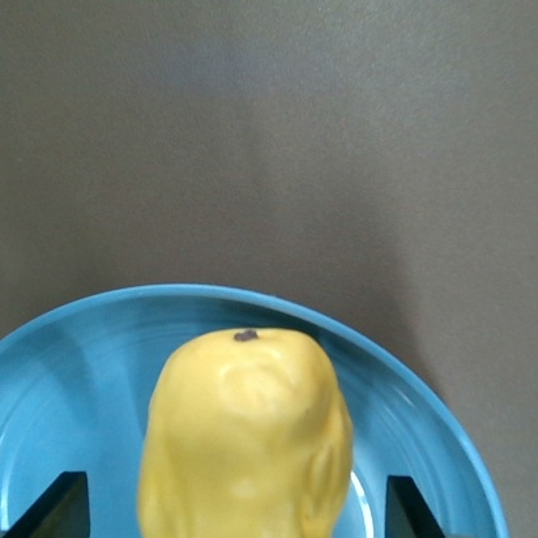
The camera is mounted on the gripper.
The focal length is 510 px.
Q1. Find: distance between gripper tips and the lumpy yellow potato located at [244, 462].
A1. 4.7 centimetres

